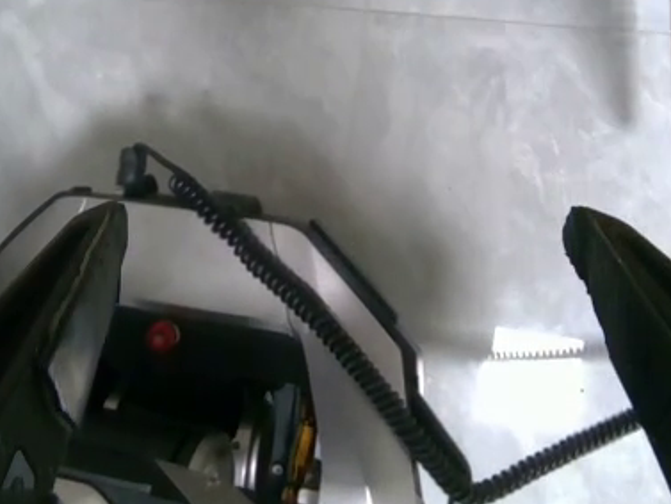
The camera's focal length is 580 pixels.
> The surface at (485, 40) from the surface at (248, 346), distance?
Roughly 46.2 centimeters
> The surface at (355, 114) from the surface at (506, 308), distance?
Roughly 30.6 centimeters
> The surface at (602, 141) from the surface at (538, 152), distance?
Roughly 7.2 centimeters
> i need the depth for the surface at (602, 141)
Roughly 69.6 centimeters
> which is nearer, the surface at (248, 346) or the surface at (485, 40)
The surface at (248, 346)
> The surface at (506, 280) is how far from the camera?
Roughly 73.2 centimeters
